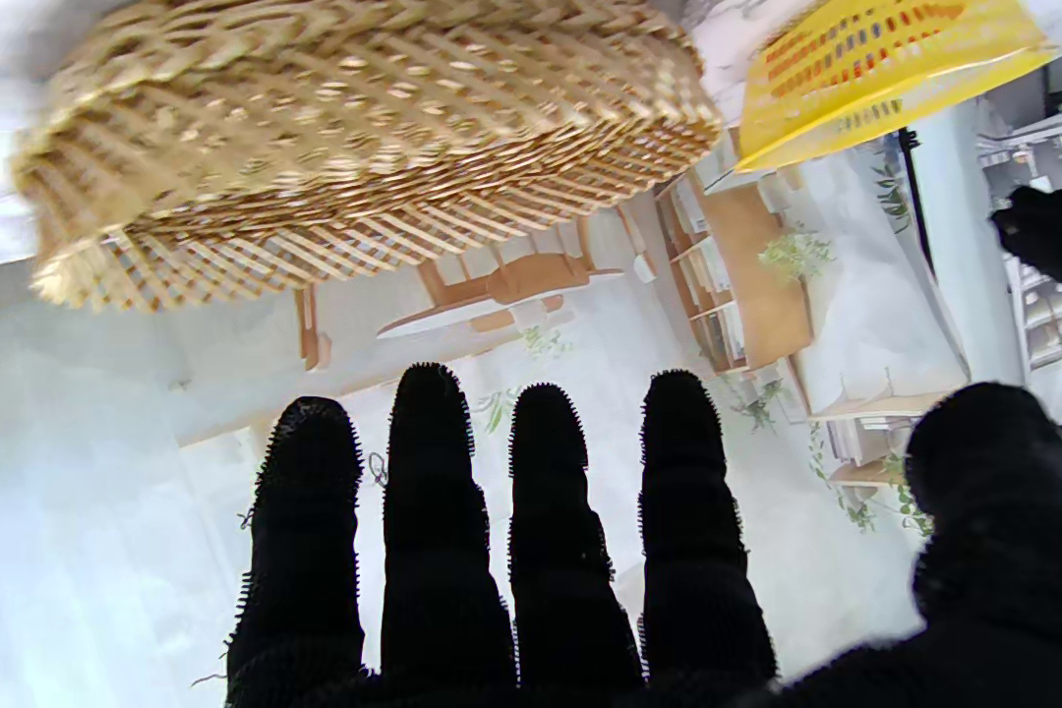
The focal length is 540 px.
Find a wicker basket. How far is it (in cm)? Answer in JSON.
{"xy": [285, 144], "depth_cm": 15.3}
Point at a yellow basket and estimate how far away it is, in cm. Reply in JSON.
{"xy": [875, 62], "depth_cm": 28.7}
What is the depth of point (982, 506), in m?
0.06
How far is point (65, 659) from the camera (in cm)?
48.3
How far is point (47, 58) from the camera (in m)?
0.18
